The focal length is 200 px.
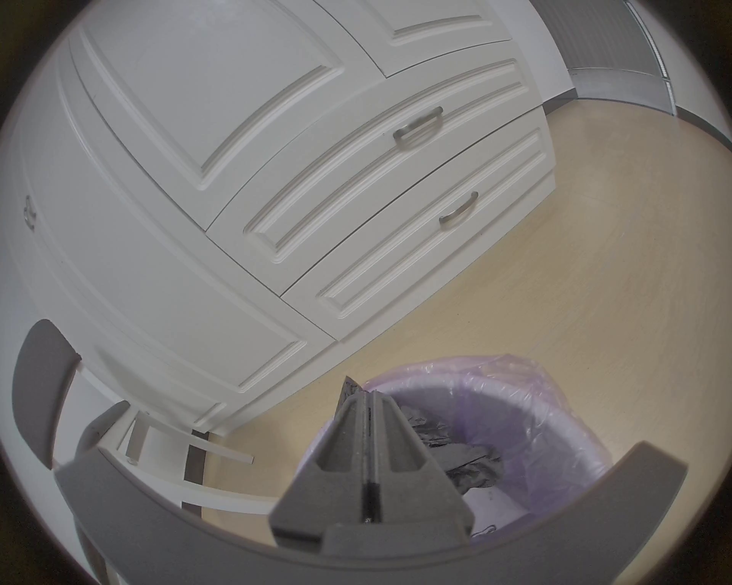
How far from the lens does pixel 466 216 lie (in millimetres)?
391

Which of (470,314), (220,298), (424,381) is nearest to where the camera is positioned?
(424,381)

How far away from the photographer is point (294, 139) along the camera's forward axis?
0.799 ft

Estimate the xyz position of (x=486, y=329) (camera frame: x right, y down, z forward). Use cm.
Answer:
(23.9, 7.2, 35.3)

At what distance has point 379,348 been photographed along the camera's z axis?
0.495m

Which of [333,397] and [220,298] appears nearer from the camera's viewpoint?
[220,298]

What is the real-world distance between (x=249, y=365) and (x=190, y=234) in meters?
0.342

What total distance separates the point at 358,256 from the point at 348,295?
9.0 cm

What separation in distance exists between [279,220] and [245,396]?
20.96 inches

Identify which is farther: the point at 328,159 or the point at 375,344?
the point at 375,344

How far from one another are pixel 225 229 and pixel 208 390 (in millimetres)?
502

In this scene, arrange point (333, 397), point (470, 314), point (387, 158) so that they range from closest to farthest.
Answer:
point (387, 158)
point (470, 314)
point (333, 397)

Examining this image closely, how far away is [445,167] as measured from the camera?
321 mm

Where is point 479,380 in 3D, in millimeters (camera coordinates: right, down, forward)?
(72, 56, 109)

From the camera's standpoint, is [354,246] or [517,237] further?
[517,237]

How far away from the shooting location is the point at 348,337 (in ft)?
1.601

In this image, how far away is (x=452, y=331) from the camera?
0.399 meters

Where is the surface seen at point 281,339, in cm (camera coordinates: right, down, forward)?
(-19.7, 10.7, 43.1)

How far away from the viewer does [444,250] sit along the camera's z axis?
419 mm

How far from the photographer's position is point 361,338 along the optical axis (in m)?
0.503

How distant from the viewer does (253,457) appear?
471mm

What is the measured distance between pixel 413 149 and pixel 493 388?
1.190 ft

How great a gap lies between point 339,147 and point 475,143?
10.70 inches
